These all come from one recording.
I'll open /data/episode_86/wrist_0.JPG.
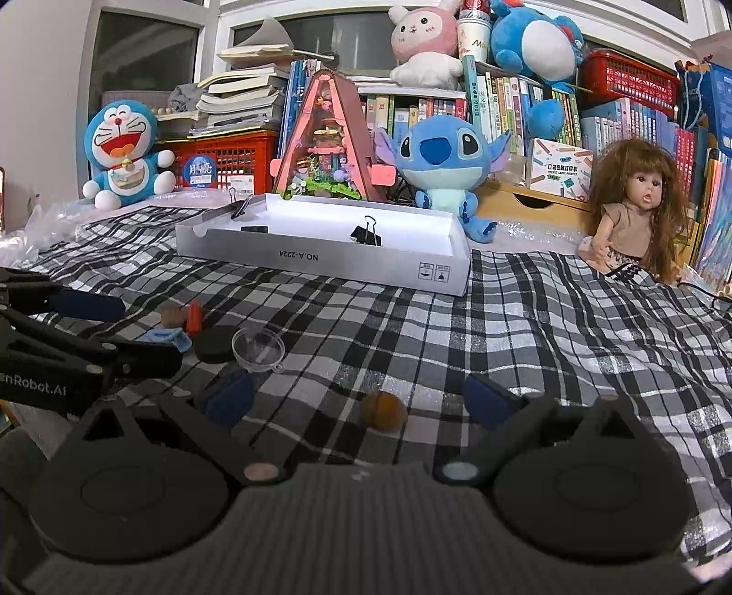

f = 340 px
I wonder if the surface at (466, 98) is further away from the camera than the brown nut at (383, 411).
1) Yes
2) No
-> 1)
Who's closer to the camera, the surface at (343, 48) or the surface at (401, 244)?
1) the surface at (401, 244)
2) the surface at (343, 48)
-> 1)
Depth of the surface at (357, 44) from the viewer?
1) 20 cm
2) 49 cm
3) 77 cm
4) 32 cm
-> 3)
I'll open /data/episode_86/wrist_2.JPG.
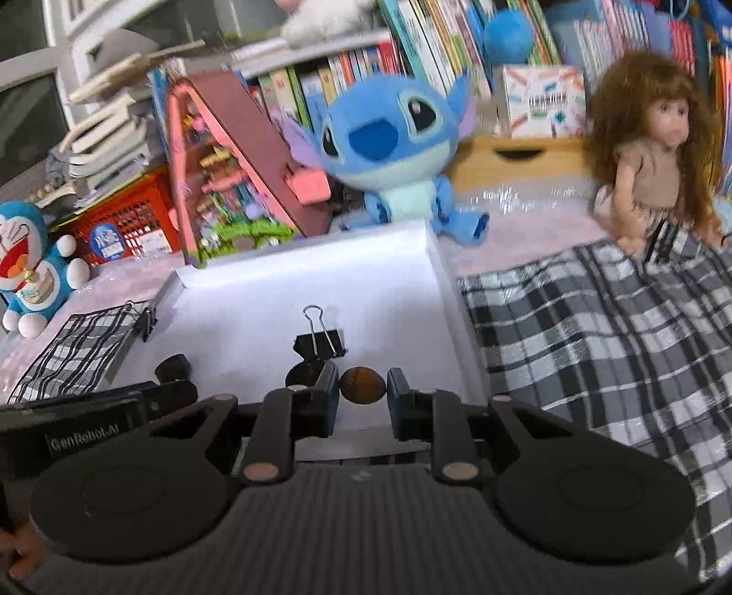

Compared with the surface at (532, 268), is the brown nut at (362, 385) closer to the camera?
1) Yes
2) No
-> 1)
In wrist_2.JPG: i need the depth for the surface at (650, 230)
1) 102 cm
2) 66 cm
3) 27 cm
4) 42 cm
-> 3)
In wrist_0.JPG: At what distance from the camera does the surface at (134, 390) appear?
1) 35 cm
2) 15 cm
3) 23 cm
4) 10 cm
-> 2)
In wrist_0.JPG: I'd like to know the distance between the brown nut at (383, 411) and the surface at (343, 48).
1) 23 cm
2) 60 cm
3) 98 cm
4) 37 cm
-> 3)
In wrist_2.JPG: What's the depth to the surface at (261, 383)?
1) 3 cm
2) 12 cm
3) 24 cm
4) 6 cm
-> 3)
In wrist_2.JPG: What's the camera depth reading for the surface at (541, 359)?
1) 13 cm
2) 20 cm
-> 2)
